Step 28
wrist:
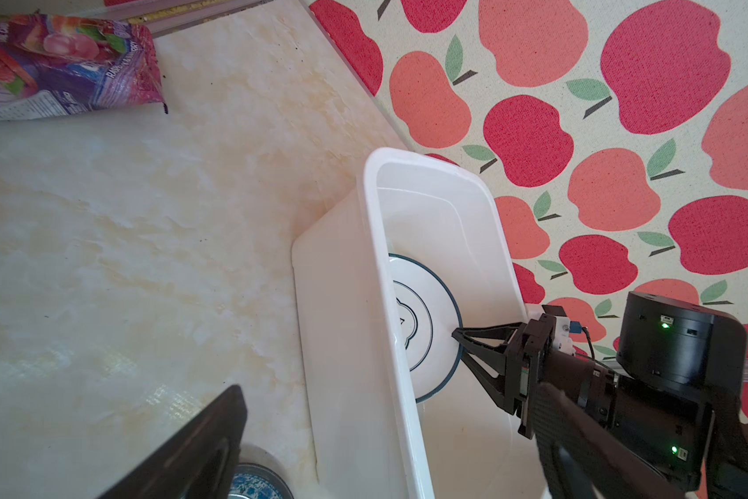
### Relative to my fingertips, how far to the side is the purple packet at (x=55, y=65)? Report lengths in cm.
24.3 centimeters left

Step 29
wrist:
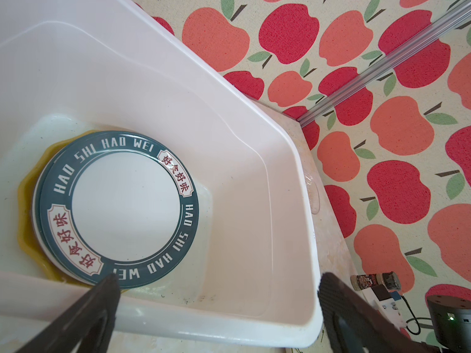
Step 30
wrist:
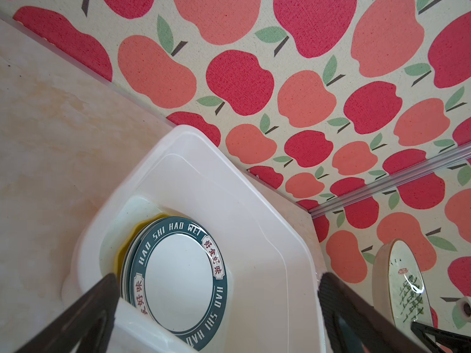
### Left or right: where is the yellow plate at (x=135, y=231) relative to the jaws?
left

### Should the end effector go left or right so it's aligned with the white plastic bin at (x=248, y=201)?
right

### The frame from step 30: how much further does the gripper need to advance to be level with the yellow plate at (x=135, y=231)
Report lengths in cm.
around 18.2 centimeters

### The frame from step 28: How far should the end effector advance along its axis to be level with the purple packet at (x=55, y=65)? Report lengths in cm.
around 17.9 centimeters

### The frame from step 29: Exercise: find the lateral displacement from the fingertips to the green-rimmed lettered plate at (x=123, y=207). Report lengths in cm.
11.8 centimeters left

